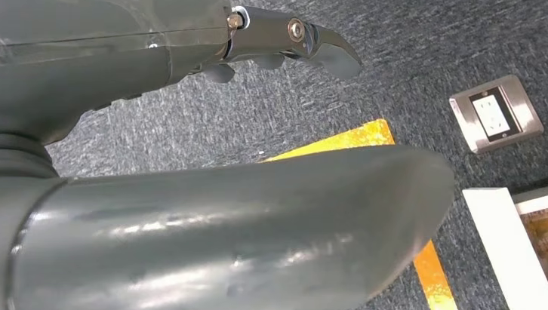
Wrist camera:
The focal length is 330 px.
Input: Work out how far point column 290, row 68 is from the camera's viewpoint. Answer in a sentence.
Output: The distance from the camera to point column 290, row 68 is 73.7 centimetres.
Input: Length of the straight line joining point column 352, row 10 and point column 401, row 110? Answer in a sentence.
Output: Measured in 3D, the distance from point column 352, row 10 to point column 401, row 110 is 24.7 centimetres.
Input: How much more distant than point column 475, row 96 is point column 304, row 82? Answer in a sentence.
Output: Point column 304, row 82 is more remote from the camera than point column 475, row 96 by 11.2 centimetres.
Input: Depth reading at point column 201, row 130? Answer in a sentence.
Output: From the lens, point column 201, row 130 is about 78.6 centimetres away.
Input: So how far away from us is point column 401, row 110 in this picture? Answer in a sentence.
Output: Measured from the camera, point column 401, row 110 is 65.0 centimetres away.
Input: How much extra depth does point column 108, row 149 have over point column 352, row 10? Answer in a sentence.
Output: The depth gap between point column 352, row 10 and the farther point column 108, row 149 is 15.5 centimetres.
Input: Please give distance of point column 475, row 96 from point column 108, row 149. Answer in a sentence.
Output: Point column 108, row 149 lies at a distance from point column 475, row 96 of about 86.2 centimetres.
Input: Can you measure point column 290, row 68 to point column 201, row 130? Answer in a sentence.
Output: The vector from point column 290, row 68 to point column 201, row 130 has a length of 25.7 centimetres.
